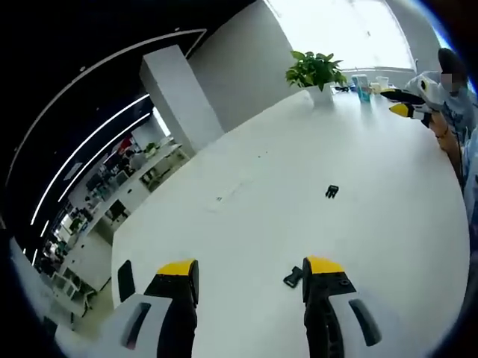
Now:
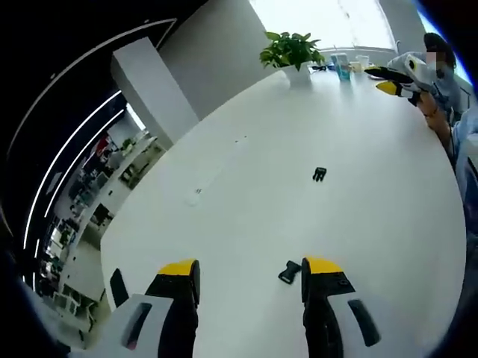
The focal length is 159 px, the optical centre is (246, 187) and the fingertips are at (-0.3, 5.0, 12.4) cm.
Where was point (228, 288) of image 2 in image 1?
[234, 288]
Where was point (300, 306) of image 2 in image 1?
[301, 308]
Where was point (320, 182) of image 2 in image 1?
[331, 199]
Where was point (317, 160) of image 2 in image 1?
[330, 177]
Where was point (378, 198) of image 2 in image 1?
[385, 215]
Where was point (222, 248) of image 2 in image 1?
[233, 252]
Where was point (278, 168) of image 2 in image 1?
[294, 184]
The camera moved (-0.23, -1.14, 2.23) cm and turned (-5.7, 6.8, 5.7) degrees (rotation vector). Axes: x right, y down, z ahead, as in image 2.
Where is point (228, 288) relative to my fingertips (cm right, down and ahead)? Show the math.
Match in image 1: (234, 288)
Lens distortion: large, but it has little effect on this depth
Corrected for the turn = (234, 288) rotated by (5.7, -6.8, -5.7) degrees = (225, 270)
Disparity in y = 270 - 288 = -18 px
Pixels from centre = 270 - 187 = 83 px
Depth = (focal length * move down - pixels from centre * move ahead) / disparity = (159 * (-1.14) - 83 * 2.23) / (-18) = (-181.26 - 185.09) / (-18) = -366.35 / (-18) = 20.4 cm
Right of the camera ≈ -2.7 cm
Down from the camera ≈ 15.3 cm
Offset = (right, down, depth) - fingertips = (-2.7, 15.3, 20.4) - (-0.3, 5.0, 12.4) = (-2.4, 10.3, 8.0) cm
Would the fingertips close on that exact spot? no
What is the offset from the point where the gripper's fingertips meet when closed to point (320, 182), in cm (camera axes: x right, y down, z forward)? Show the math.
Match in image 1: (331, 199)
Lens distortion: too large to triangulate
Depth by eye ≈ 25.6 cm
Right of the camera ≈ 12.8 cm
Down from the camera ≈ -0.9 cm
Offset = (right, down, depth) - fingertips = (12.8, -0.9, 25.6) - (-0.3, 5.0, 12.4) = (13.1, -5.9, 13.2) cm
Would the fingertips close on that exact spot? no
